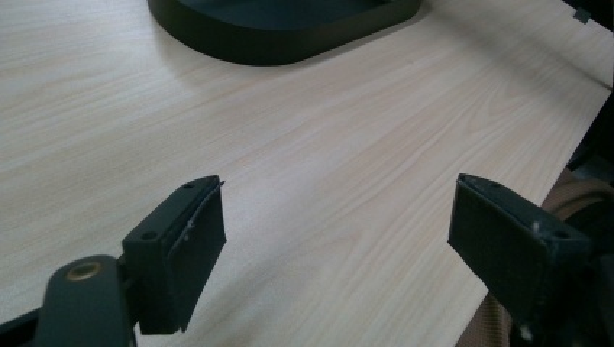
[request] What is the distance between the camera and the spot at column 487, row 42? Answer in a sentence.
[reply] In this image, the depth of the spot at column 487, row 42 is roughly 13.3 in.
[request] What depth does the camera see the spot at column 364, row 35 at? Answer in a sentence.
[reply] Measured from the camera, the spot at column 364, row 35 is 10.9 in away.
[request] 21 in: is the spot at column 369, row 18 farther than that from the camera? (Y/N)
[reply] N
[request] I need to know which of the spot at column 575, row 260 and the spot at column 110, row 230 is farther from the camera. Answer in a sentence.
[reply] Given the spot at column 575, row 260 and the spot at column 110, row 230, the farther one from the lens is the spot at column 110, row 230.
[request] What's the z-distance of the spot at column 569, row 70 from the camera? Answer in a sentence.
[reply] The distance between the lens and the spot at column 569, row 70 is 14.0 in.
[request] What's the range from the camera to the spot at column 326, row 96? Answer in a sentence.
[reply] The distance from the camera to the spot at column 326, row 96 is 8.9 in.
